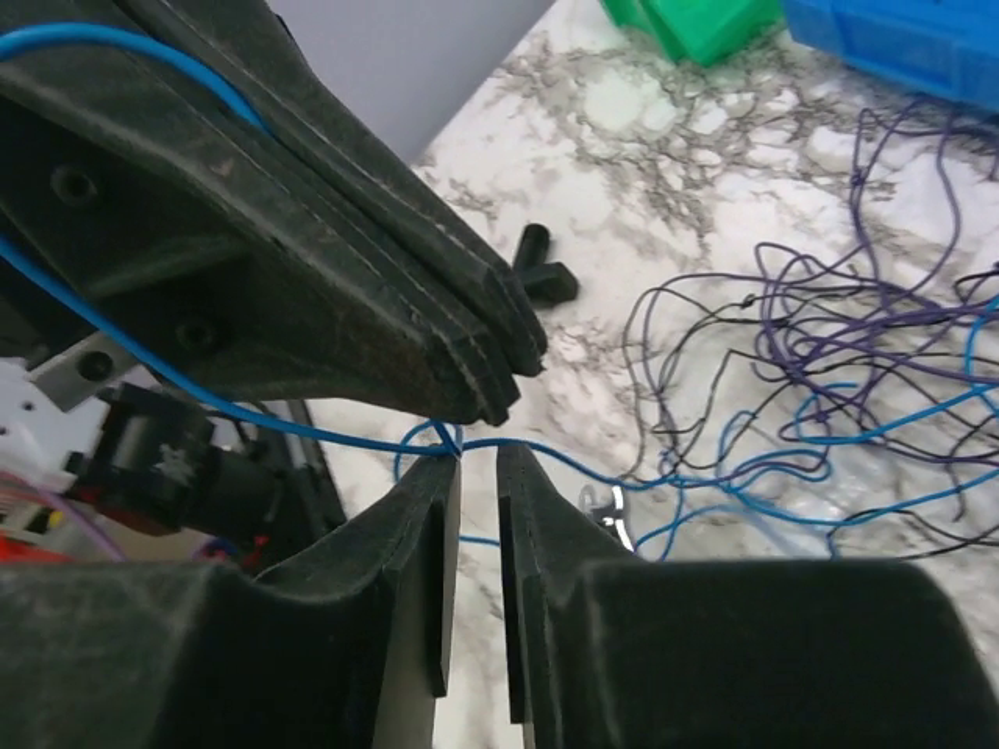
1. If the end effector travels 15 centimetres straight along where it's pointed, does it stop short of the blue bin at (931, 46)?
yes
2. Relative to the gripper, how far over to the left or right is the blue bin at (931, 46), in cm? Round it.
Roughly 19 centimetres right for the blue bin at (931, 46).
